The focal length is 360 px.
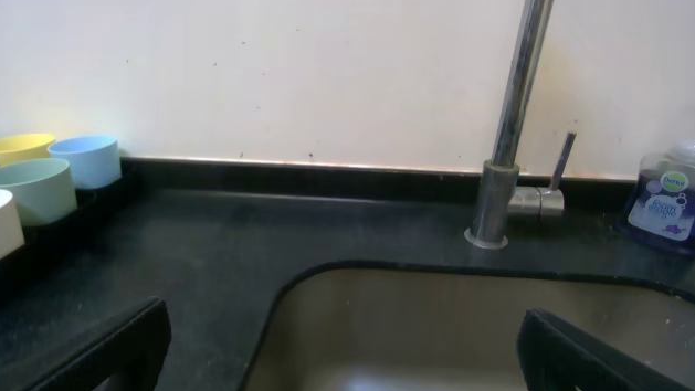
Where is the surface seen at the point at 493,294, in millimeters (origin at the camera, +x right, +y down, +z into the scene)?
(156, 106, 384)

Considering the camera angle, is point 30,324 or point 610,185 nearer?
point 30,324

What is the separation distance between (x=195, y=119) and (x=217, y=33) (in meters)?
0.118

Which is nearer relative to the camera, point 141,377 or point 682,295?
point 141,377

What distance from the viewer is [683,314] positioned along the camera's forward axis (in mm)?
351

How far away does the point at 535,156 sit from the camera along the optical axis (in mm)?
486

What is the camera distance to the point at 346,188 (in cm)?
50.7

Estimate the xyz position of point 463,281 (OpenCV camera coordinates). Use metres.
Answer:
(0.123, 0.091, 0.384)

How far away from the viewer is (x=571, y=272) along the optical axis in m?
0.382

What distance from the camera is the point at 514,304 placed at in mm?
385

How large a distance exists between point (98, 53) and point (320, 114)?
296 mm

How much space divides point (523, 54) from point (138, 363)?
399 millimetres

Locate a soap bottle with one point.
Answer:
(670, 202)

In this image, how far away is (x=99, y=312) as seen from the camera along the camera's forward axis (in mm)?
322

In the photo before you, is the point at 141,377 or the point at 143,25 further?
the point at 143,25

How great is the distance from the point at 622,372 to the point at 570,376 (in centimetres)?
1.3

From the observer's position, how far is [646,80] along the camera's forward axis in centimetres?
43.4

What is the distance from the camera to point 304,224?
1.492 feet
